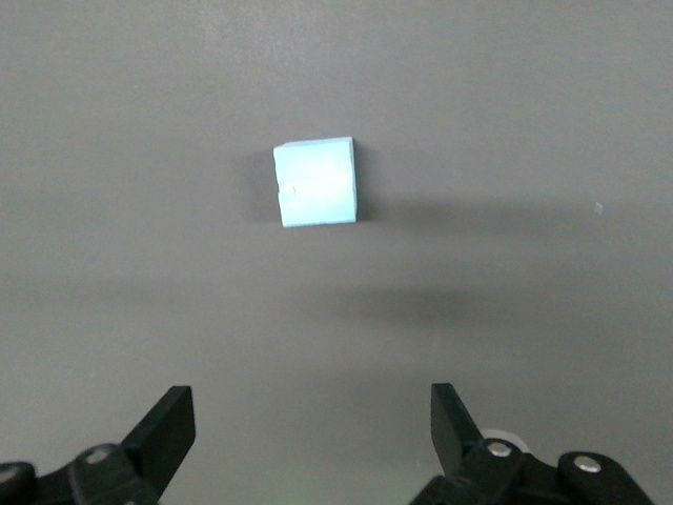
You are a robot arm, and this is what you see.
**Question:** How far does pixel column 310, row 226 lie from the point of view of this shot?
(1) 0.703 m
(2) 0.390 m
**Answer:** 2

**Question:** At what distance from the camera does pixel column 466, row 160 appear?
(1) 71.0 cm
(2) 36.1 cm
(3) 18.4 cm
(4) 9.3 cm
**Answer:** 2

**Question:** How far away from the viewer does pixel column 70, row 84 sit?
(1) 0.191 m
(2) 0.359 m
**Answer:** 2

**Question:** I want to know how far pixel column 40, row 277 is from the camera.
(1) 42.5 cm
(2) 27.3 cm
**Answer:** 1

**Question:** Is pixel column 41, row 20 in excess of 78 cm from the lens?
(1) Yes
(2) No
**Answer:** 2

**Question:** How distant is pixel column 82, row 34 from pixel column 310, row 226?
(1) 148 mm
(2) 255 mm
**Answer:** 2

